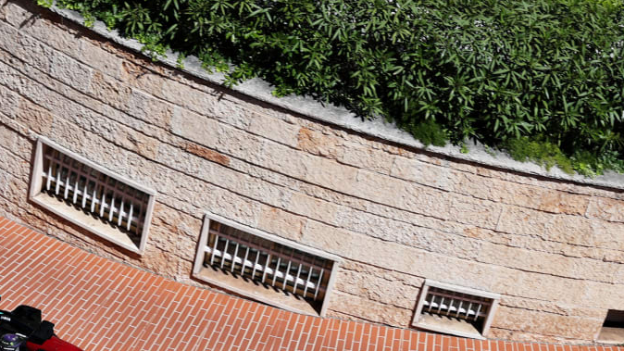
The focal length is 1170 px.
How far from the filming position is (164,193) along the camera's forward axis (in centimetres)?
1085

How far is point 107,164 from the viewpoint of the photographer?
11.0m

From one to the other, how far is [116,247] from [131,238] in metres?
0.18

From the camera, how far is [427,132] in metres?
10.2

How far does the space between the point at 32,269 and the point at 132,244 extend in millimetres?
1003

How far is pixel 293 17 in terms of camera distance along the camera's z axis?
33.6 ft

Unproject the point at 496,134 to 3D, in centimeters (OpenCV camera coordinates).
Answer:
(158, -35, 1033)

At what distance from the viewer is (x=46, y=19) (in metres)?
10.6

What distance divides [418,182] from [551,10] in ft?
7.21

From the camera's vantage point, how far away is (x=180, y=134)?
34.4 ft

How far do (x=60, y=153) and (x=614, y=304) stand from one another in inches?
212

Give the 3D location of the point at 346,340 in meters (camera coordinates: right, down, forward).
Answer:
(0.32, 1.55, 11.05)

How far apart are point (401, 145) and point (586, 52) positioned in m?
1.94

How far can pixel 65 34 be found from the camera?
1054 centimetres

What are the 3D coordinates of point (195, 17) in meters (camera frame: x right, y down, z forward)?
(-1.02, -1.39, 10.22)

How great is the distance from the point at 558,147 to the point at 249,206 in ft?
9.04

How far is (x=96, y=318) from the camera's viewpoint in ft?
35.1

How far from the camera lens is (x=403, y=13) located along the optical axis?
1045 cm
